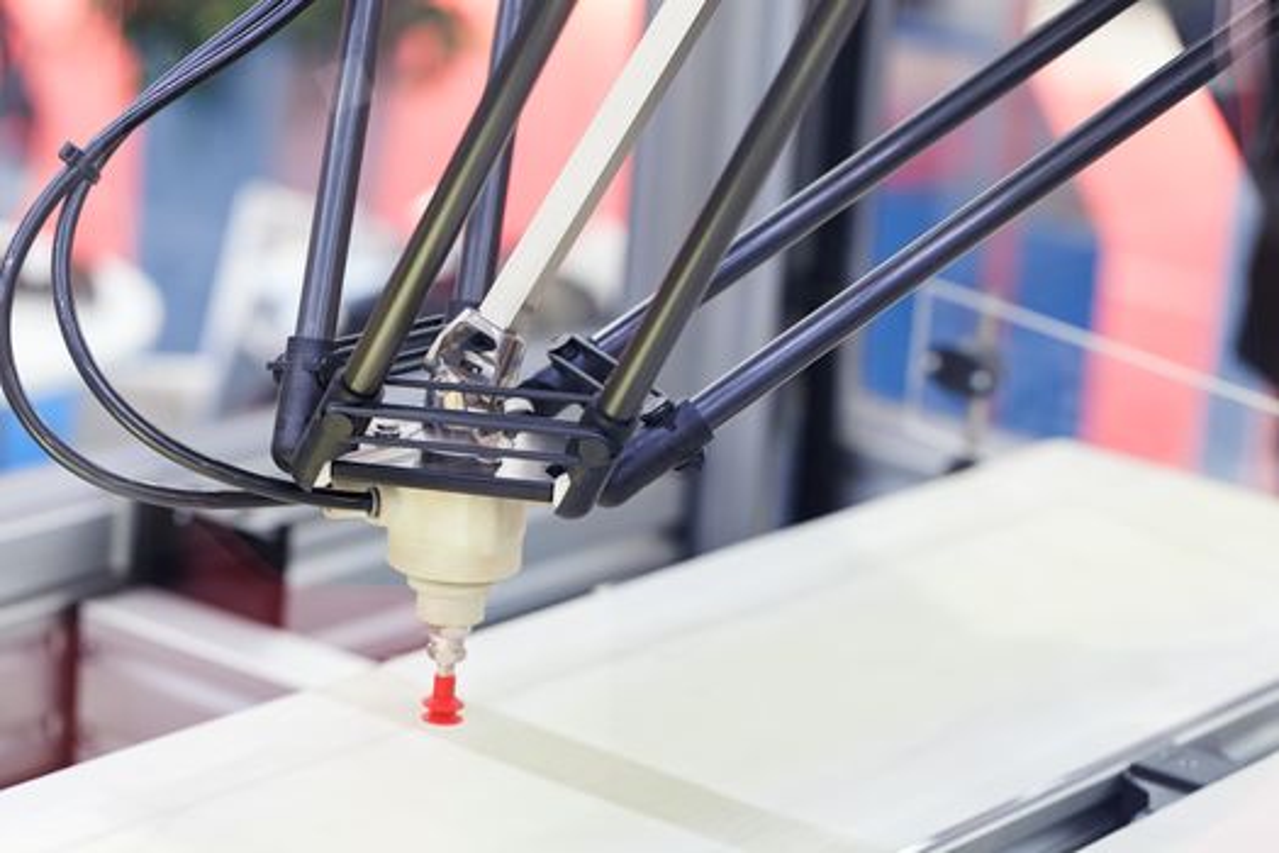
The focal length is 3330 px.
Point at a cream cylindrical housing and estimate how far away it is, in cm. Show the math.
Position in the image: (451, 549)
Opposite edges: (378, 491), (498, 581)
Size in the image = sqrt((498 - 378)**2 + (581 - 491)**2) = 150 px
Real size ~ 8.5 cm
Depth = focal length * real size / size in the image = 3330 * 8.5 / 150 = 188.7 cm
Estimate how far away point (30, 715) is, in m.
2.730
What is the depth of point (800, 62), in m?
1.738
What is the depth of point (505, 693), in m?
2.339
